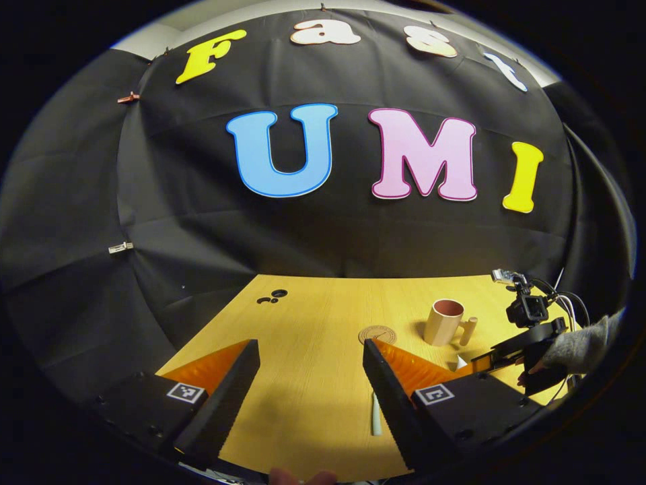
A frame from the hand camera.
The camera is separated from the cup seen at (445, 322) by 35.8 centimeters.
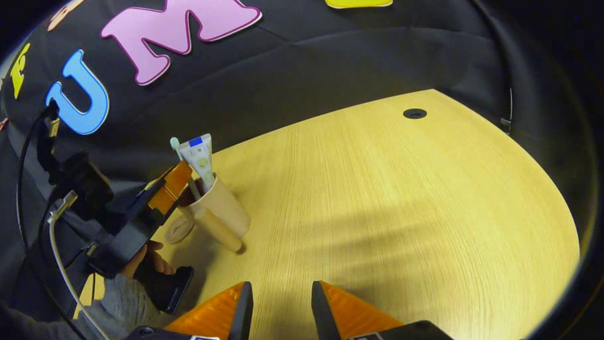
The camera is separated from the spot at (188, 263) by 29.1 centimeters.
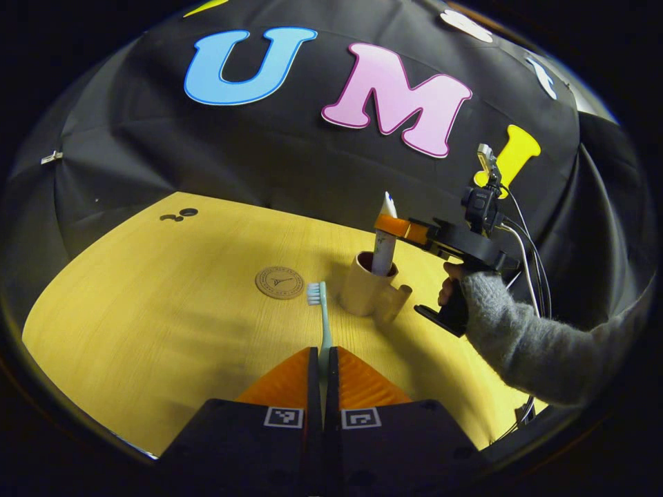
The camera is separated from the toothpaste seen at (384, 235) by 31.8 centimeters.
